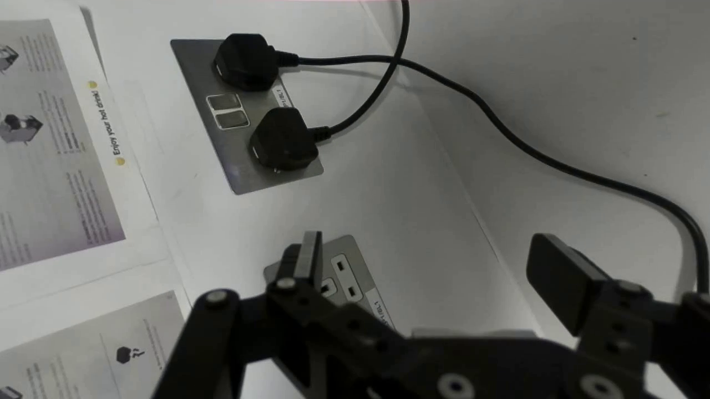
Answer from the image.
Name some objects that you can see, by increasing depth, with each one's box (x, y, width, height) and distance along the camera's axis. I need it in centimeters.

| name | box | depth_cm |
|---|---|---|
| black power plug | [250, 108, 68, 63] | 30.0 |
| black power plug | [214, 34, 84, 57] | 31.9 |
| black power cable | [309, 0, 101, 142] | 33.7 |

